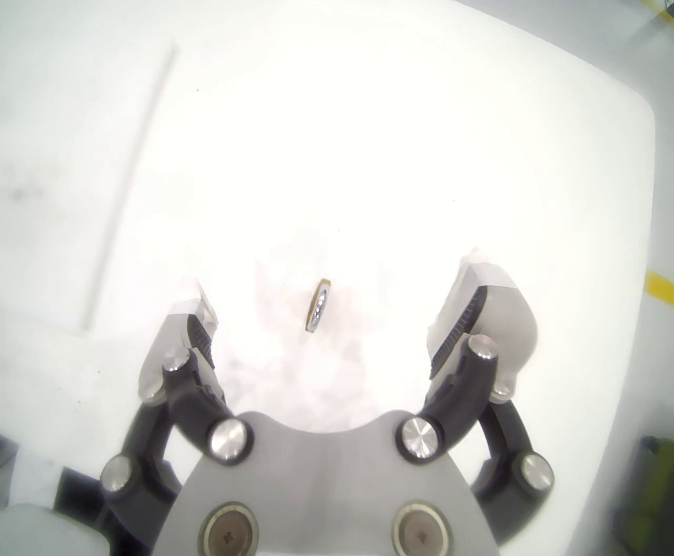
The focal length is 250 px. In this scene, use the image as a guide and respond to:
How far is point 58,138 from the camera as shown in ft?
0.744

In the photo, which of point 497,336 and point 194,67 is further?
point 194,67

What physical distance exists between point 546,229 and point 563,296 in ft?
0.241

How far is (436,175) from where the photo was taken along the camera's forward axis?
25.3 cm

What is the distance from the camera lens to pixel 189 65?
241 millimetres

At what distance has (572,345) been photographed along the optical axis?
252 mm

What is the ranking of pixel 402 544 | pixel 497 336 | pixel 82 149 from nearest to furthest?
1. pixel 402 544
2. pixel 497 336
3. pixel 82 149

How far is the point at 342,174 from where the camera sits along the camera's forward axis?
247 millimetres

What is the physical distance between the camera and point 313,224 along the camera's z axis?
0.243 meters

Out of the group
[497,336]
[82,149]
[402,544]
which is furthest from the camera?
[82,149]

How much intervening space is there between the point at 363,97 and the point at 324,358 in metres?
0.262

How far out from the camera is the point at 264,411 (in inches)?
9.04

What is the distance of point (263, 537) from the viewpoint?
0.044 meters

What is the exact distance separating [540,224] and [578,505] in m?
0.318

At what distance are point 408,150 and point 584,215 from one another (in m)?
0.209

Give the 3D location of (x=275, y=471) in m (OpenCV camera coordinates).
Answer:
(-0.012, 0.044, 0.053)

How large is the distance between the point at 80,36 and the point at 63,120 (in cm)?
10.2

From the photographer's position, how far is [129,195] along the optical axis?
0.231m

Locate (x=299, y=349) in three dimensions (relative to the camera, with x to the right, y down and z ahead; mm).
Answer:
(-30, 76, 236)

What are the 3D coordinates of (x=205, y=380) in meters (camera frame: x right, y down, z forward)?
(-0.041, 0.036, 0.080)

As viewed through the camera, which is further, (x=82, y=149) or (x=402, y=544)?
(x=82, y=149)

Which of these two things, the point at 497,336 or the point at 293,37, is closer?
the point at 497,336

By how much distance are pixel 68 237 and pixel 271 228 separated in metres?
0.191
